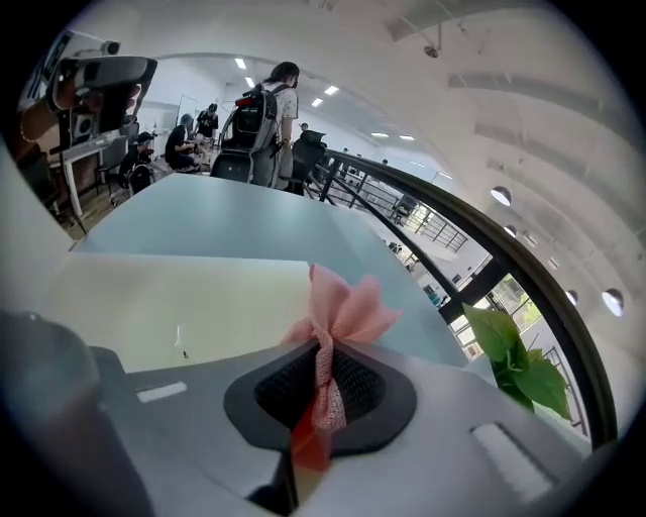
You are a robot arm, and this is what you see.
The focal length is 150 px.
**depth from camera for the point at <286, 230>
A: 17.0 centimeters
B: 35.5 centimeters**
B

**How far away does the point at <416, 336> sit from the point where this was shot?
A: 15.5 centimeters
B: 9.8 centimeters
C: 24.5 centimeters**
C

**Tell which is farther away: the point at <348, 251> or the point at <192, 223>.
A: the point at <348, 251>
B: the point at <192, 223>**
A

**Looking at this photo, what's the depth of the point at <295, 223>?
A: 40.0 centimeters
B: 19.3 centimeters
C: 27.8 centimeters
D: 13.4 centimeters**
A

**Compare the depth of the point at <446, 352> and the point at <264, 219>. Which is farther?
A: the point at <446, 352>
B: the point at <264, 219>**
B

